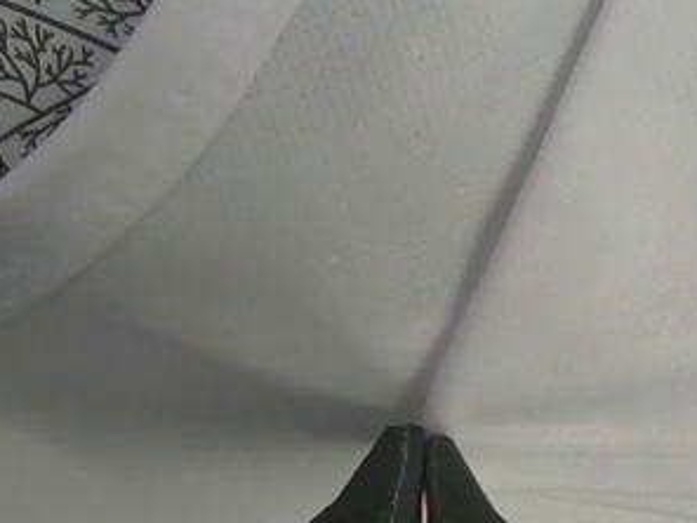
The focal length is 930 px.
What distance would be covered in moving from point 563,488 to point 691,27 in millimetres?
86

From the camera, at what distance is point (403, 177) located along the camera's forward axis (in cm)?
13.1

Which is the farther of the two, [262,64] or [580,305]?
[580,305]

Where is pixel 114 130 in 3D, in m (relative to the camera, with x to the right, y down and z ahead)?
(-0.029, -0.016, 0.122)

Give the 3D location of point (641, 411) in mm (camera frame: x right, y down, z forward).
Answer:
(52, 26, 158)

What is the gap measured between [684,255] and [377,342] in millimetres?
50

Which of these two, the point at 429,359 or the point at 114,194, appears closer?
the point at 114,194

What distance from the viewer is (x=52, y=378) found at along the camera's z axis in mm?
140

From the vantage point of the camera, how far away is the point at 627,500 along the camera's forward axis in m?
0.171

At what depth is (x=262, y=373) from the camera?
0.473ft

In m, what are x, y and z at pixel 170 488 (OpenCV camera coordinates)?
(-0.030, 0.038, 0.156)

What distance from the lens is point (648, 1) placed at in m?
0.121

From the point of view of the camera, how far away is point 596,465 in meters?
0.164

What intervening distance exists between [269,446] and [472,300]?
0.042 m

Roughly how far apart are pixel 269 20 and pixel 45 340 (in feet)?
0.186

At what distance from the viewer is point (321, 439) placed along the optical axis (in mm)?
153

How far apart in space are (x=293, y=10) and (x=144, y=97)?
22mm

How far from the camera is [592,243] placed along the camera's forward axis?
137 mm

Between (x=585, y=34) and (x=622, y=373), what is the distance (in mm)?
58

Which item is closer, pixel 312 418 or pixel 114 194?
pixel 114 194

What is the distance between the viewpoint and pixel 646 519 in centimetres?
17.4
